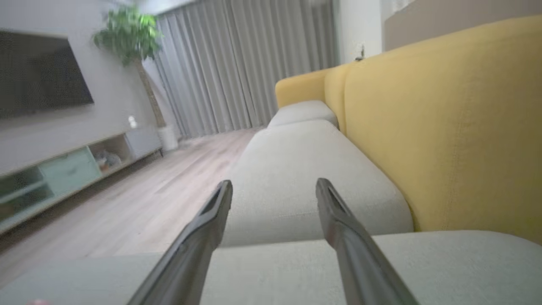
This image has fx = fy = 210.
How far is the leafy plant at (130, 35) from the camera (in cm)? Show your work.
Physical size ≈ 66.4 cm
Endpoints: (117, 56), (145, 14)
Size in the image = √((145 - 117)² + (56 - 14)²) = 50 px
Distance from the camera = focal length · physical size / size in the image = 210 · 66.4 / 50 = 278.9 cm
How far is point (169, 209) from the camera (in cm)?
141.8
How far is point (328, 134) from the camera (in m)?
1.040
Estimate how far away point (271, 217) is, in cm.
53.7
